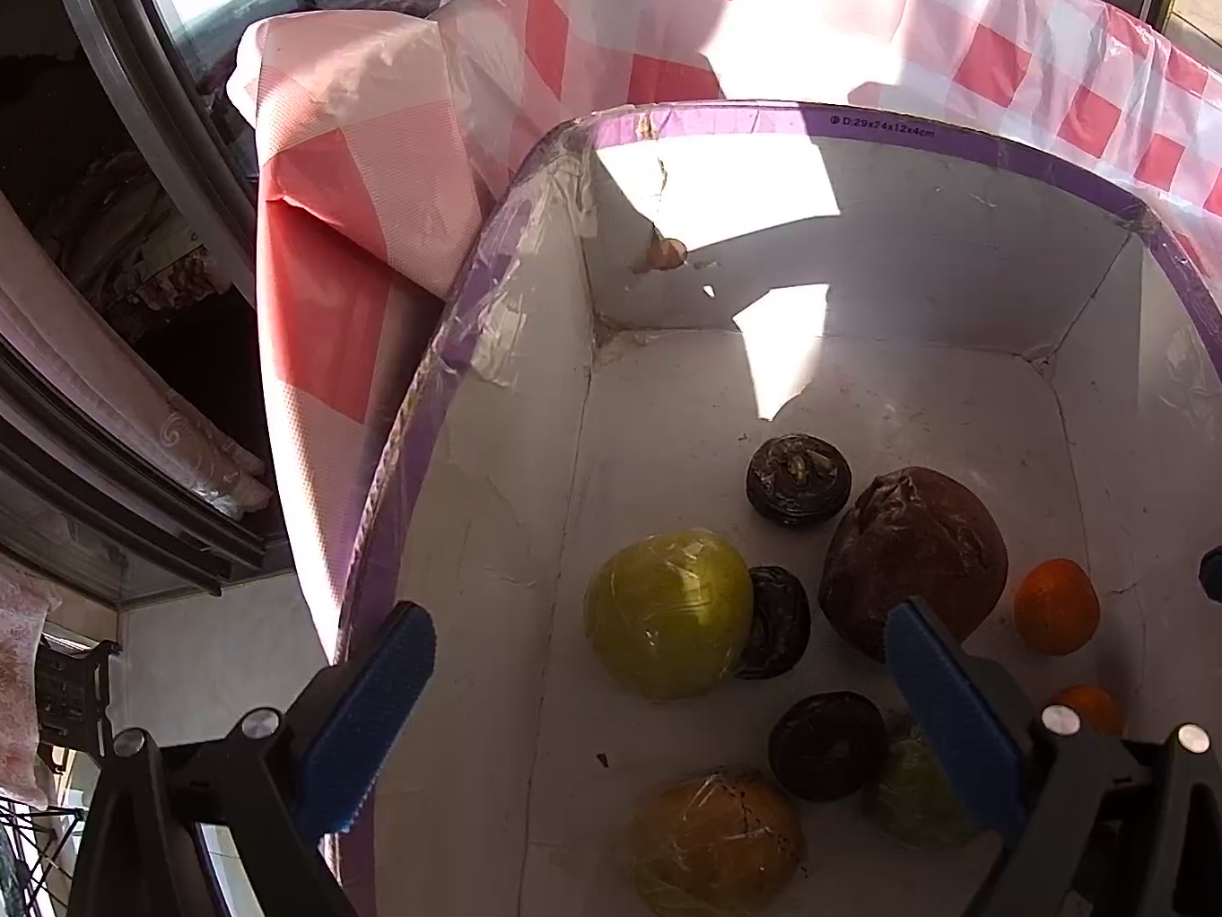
Interpolating halfway from the green fruit near x=915, y=803 toward the yellow-green fruit near x=671, y=605, is the new point to the right or left of where you started? left
Does moving the large brown wrinkled fruit near x=915, y=532 to the image centre require increasing its x-coordinate? no
Passing an item from the spot of the yellow-green fruit near x=671, y=605 to the spot of the green fruit near x=915, y=803, which image direction does it move: right or left? right
With the camera turning rightward, would whatever is at the centre of the current view leave the shot later or earlier than the large brown wrinkled fruit near x=915, y=532? earlier
